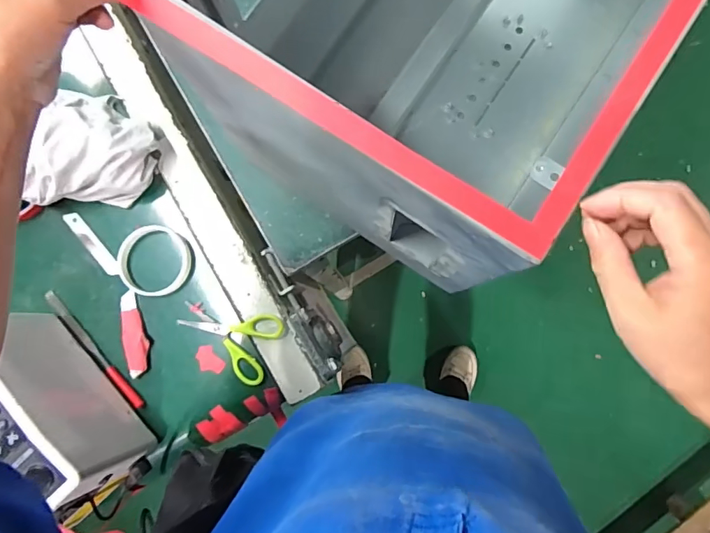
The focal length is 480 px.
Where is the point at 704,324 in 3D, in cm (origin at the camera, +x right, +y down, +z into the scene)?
(16.0, 2.6, 21.3)

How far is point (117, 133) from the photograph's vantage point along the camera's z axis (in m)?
0.560

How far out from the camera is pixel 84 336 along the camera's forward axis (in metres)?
0.601

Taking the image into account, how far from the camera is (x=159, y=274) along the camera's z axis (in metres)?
0.599

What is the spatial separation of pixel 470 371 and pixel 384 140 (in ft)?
3.451

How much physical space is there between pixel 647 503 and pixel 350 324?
89.2 cm

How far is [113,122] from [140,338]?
25.9 centimetres

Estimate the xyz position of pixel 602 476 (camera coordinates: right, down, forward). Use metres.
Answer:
(0.653, 0.553, 1.236)

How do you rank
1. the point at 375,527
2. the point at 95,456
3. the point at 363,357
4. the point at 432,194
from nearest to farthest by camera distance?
1. the point at 375,527
2. the point at 432,194
3. the point at 95,456
4. the point at 363,357

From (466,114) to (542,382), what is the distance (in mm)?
915

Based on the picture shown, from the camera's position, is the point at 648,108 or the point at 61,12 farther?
the point at 648,108

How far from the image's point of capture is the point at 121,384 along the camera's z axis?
0.587 m

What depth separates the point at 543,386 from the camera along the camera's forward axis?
127.2cm

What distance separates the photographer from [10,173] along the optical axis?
276 mm

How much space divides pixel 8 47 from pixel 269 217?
1.178ft

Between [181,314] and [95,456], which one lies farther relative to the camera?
[181,314]

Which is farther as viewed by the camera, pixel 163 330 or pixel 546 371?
pixel 546 371

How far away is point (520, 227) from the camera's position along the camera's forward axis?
0.273 metres

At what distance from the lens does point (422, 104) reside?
1.959 ft

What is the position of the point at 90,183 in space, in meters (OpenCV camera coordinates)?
(-0.305, -0.096, 0.572)

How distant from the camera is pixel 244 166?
0.608 m

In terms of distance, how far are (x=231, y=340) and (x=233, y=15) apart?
0.347 m

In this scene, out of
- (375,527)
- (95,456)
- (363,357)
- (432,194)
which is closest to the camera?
(375,527)
